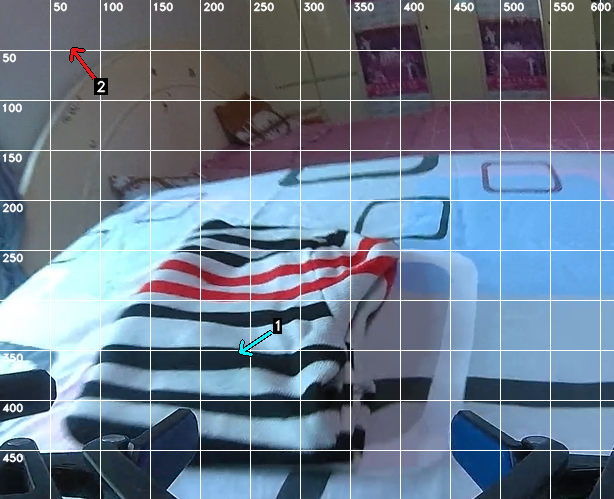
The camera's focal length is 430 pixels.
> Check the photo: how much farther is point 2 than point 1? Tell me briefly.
The gap is 0.96 metres.
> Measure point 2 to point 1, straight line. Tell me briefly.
approx 1.47 metres
